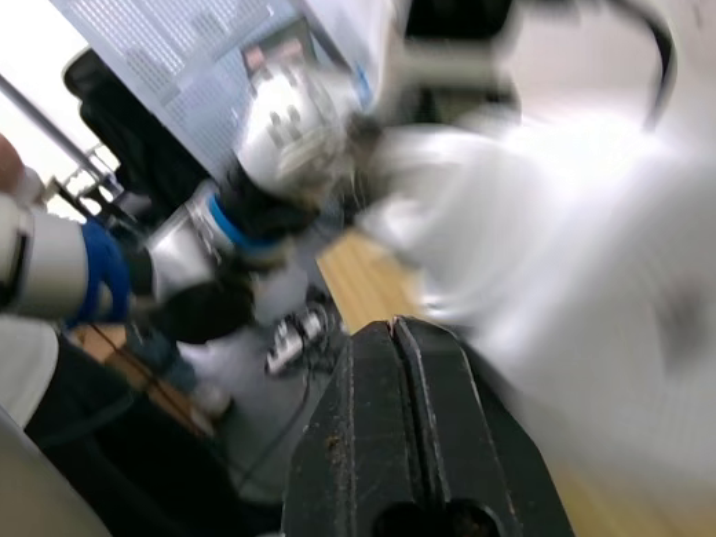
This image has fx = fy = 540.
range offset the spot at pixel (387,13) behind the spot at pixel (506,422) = 11.2 cm
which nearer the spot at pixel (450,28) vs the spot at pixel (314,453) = The spot at pixel (314,453)
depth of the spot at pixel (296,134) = 27.5 cm
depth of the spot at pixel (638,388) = 7.3 cm
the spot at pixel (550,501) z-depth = 5.9 cm
